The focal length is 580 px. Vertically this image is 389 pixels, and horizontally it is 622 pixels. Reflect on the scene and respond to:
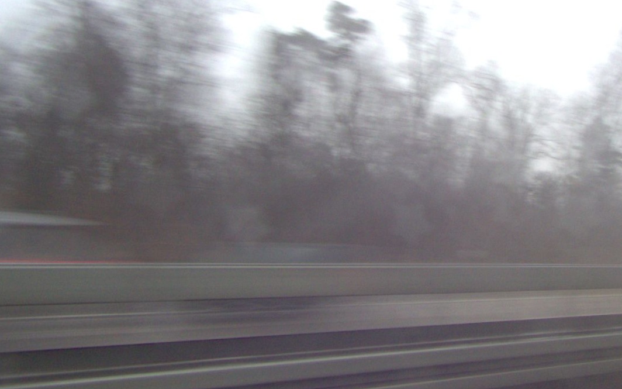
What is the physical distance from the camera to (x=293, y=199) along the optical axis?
36950mm

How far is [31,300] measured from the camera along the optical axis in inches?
118

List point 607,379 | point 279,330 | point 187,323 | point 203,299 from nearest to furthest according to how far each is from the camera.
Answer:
point 203,299, point 187,323, point 279,330, point 607,379

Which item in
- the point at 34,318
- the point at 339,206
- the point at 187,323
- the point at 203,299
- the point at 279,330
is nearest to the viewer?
the point at 34,318

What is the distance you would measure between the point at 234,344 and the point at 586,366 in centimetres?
262

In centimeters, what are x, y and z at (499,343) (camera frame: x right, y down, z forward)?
(133, 101, 388)

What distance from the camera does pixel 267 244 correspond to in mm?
3637

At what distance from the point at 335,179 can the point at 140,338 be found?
96.8 feet

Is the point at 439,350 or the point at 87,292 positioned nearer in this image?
the point at 87,292

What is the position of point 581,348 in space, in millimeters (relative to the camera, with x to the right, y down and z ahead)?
(2069, 1128, 4082)

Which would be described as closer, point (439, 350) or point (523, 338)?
point (439, 350)

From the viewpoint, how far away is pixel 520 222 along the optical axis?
37.5 metres

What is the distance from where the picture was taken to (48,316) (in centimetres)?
300

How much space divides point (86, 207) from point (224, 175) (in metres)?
24.2

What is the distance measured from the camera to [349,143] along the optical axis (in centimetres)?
3414

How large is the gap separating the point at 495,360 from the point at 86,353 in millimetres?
2596

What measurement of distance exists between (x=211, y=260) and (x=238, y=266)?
0.18m

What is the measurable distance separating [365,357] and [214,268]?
1.02 meters

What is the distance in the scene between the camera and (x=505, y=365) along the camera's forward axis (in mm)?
3782

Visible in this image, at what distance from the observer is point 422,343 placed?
426cm

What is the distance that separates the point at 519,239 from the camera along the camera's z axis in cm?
3709

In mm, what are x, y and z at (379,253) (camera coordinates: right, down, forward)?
(458, 374, 3805)

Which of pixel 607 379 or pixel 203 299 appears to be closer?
pixel 203 299
